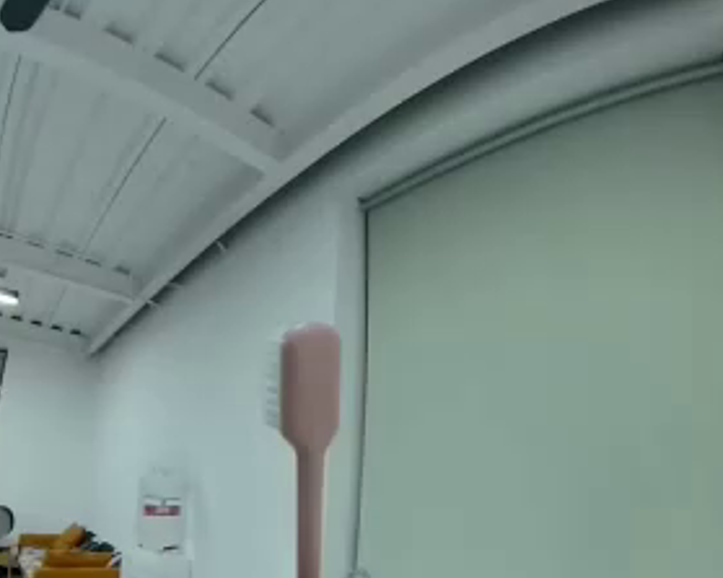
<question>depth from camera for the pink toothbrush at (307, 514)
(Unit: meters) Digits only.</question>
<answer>0.085</answer>
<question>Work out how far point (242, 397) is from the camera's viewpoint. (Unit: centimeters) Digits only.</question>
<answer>171.3</answer>
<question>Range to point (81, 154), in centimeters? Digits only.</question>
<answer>183.8</answer>
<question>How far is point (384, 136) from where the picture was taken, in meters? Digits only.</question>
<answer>1.760</answer>
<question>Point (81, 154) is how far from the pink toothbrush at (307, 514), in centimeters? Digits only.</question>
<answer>241.1</answer>
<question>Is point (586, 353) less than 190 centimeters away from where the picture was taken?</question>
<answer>Yes.</answer>
